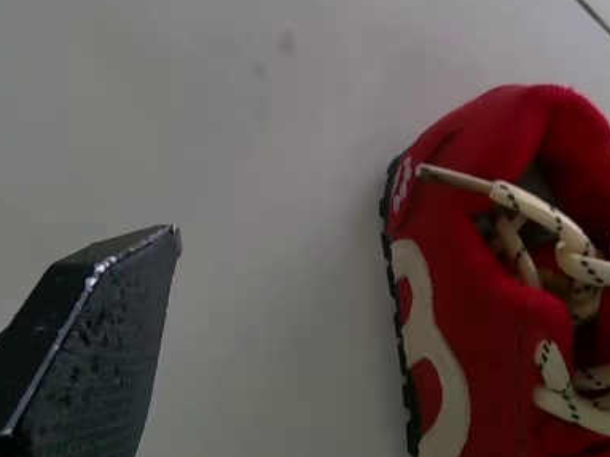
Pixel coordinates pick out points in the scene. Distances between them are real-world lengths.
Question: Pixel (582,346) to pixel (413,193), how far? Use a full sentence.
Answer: The actual distance between pixel (582,346) and pixel (413,193) is close to 54 mm.

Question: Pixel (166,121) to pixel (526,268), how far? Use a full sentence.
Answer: The actual distance between pixel (166,121) and pixel (526,268) is close to 104 mm.

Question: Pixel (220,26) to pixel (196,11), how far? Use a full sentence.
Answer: The actual distance between pixel (220,26) and pixel (196,11) is close to 8 mm.

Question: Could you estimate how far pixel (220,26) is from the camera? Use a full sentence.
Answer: The estimated depth of pixel (220,26) from the camera is 186 mm.

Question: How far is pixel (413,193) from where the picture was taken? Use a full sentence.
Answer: From the lens, pixel (413,193) is about 159 mm away.

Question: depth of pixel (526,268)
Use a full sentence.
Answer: Pixel (526,268) appears at a camera distance of 139 mm.

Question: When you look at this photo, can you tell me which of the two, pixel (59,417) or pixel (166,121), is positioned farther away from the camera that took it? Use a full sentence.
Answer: Between pixel (59,417) and pixel (166,121), the greater distance from the camera belongs to pixel (166,121).

